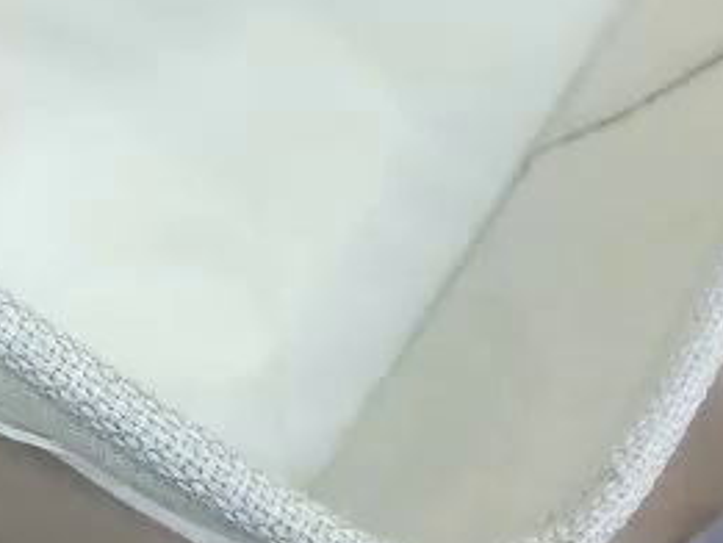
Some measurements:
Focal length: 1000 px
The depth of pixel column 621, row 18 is 0.31 m.
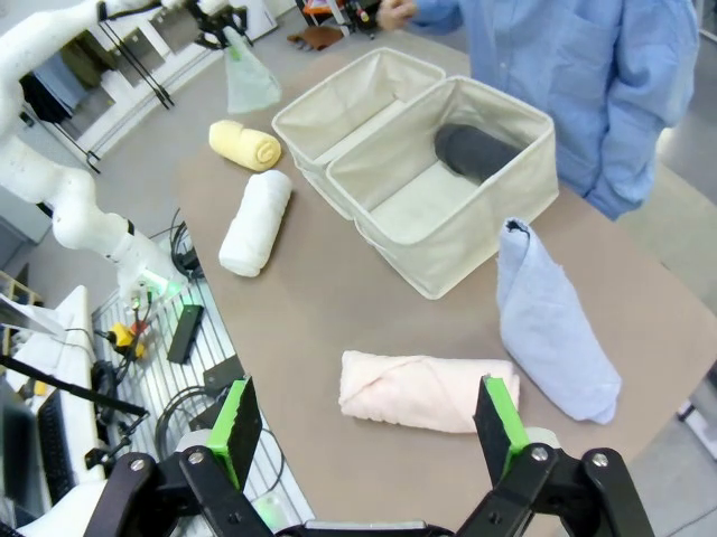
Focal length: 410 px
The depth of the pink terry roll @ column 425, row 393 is 0.44 m.
